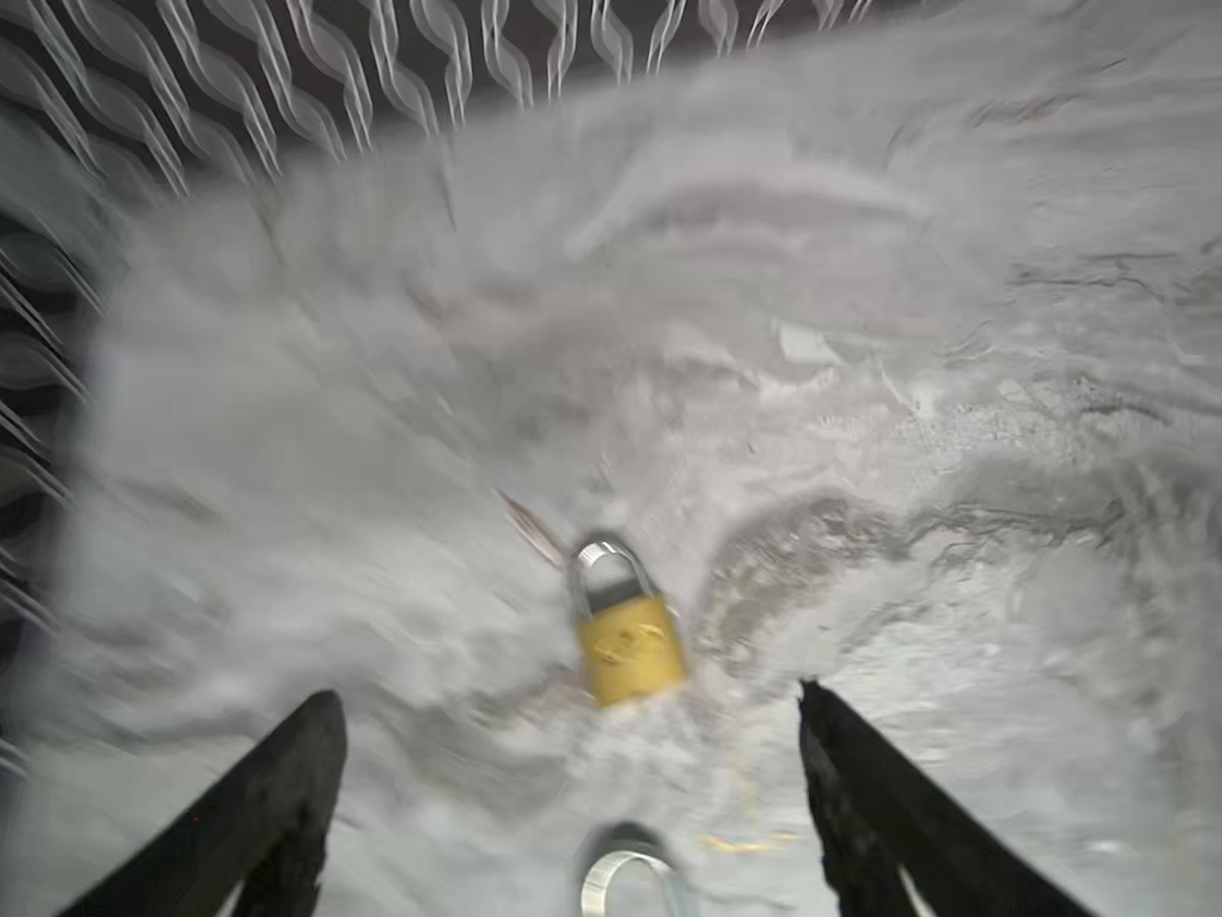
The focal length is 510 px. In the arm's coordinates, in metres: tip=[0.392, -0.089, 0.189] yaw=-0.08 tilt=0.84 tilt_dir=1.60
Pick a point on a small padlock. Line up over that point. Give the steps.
Small padlock: at (622, 619)
Going straight down, the gripper lands at: (612, 670)
Gap right in the image ≈ 0.005 m
Gap up in the image ≈ 0.021 m
Image right, in the arm's axes = (cos(yaw), sin(yaw)) = (cos(-0.08), sin(-0.08)) = (0.997, -0.080)
Image up, in the arm's axes = (-sin(yaw), cos(yaw)) = (0.080, 0.997)
Move = gap right × image right + gap up × image up = 0.005 × (0.997, -0.080) + 0.021 × (0.080, 0.997) = (0.007, 0.021) m
New position = tip + move = (0.392, -0.089) + (0.007, 0.021) = (0.399, -0.068) m
Distance to move = √(0.007² + 0.021²) = 0.022 m
Lined up before moving (within 0.02 m)? 0.022 ≥ 0.02, so no
